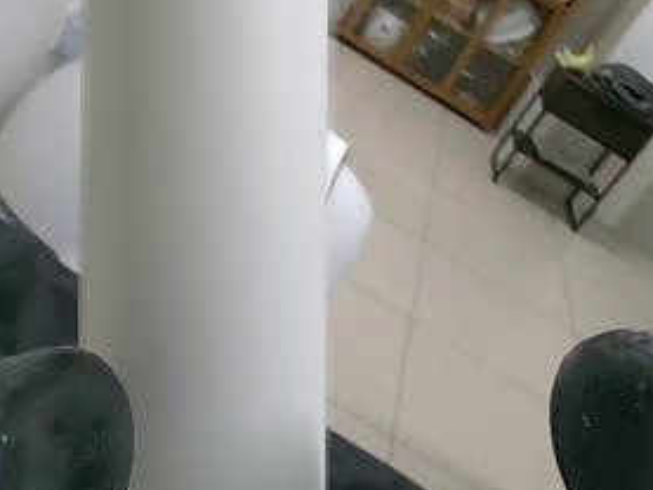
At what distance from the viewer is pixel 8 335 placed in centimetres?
44.8

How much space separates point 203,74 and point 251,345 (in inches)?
1.26

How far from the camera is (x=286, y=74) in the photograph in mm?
116

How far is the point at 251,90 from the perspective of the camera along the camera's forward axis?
113 millimetres

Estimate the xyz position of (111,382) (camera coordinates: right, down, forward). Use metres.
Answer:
(-0.021, 0.013, 0.091)

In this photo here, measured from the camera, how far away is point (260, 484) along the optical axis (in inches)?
4.24

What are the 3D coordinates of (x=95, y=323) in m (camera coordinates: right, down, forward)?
(-0.028, 0.009, 0.113)

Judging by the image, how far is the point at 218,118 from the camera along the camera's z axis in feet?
0.367

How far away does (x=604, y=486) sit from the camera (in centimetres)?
9.6

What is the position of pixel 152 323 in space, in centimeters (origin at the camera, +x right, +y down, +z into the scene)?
(-2.0, 0.9, 10.9)

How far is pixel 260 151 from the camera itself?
113 millimetres

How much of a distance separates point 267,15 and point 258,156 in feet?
0.055

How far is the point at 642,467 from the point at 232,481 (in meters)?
0.044

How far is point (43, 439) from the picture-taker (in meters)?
0.074

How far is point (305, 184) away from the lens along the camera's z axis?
11.7 centimetres
